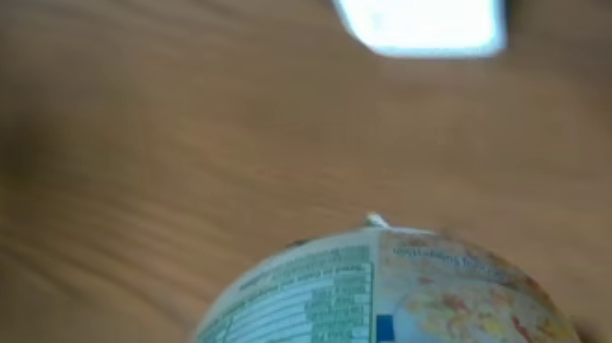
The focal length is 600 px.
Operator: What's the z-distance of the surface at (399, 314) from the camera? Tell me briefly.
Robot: The surface at (399, 314) sits 79 millimetres from the camera.
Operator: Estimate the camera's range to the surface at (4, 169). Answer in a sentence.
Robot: The camera sees the surface at (4, 169) at a depth of 490 millimetres.
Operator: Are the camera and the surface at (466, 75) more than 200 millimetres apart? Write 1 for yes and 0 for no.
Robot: 1
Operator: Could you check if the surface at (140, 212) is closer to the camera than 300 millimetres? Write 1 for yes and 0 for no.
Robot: 0
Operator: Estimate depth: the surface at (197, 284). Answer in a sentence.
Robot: From where the picture was taken, the surface at (197, 284) is about 395 millimetres away.
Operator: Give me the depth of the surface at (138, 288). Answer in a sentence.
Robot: From where the picture was taken, the surface at (138, 288) is about 412 millimetres away.
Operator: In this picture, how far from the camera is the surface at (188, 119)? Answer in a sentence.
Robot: The surface at (188, 119) lies at roughly 435 millimetres from the camera.
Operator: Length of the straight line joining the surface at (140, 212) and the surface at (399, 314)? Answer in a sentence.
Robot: As the crow flies, the surface at (140, 212) to the surface at (399, 314) is 371 millimetres.
